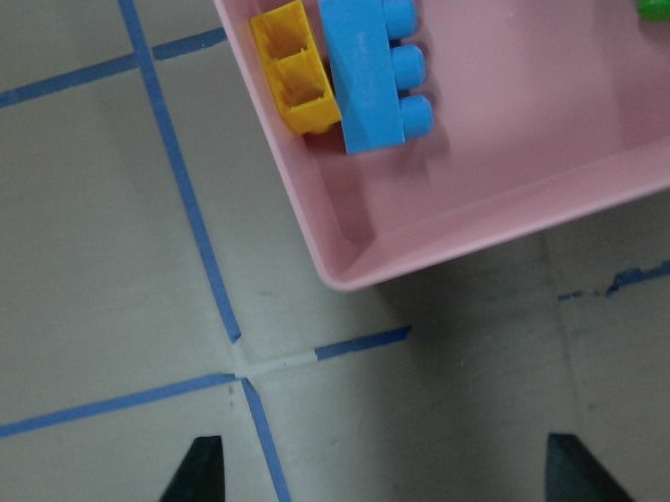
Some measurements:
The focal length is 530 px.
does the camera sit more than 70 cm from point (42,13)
Nope
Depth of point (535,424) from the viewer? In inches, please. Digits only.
15.5
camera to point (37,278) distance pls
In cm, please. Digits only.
39.9
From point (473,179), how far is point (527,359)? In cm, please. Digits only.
14.0
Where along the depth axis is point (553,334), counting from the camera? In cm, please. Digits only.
38.3
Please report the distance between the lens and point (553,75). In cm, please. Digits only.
35.1
